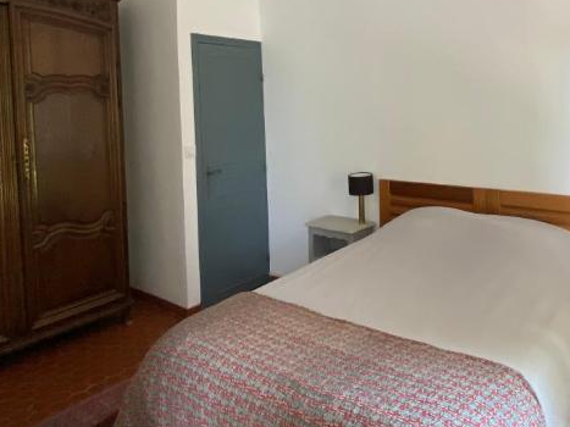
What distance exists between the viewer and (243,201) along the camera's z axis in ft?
13.2

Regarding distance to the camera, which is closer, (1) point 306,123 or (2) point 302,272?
(2) point 302,272

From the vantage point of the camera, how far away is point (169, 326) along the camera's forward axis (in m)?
3.66

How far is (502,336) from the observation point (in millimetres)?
1731

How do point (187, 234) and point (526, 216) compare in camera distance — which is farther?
point (187, 234)

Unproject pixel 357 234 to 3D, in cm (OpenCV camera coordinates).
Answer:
(51, 13, 335)

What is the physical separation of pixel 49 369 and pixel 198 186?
1308mm

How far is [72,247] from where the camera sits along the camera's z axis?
11.1ft

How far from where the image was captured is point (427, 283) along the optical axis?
224 centimetres

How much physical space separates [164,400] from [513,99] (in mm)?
2212

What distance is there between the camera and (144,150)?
3.90 meters

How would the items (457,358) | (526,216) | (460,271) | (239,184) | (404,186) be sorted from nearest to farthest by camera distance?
(457,358) < (460,271) < (526,216) < (404,186) < (239,184)

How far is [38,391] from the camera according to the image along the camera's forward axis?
3.11 m

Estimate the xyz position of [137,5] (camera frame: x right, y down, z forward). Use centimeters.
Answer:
(-104, -153, 365)

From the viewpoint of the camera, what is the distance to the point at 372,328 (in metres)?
1.91

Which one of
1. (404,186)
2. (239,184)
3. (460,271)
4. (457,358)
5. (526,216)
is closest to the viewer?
(457,358)

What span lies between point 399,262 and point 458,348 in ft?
2.67

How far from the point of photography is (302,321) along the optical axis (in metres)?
2.02

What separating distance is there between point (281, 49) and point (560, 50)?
6.98ft

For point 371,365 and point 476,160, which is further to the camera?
point 476,160

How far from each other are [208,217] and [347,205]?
3.28 ft

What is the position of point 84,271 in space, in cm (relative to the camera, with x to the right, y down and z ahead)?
(-117, 31, 348)

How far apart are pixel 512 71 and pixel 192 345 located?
2127mm
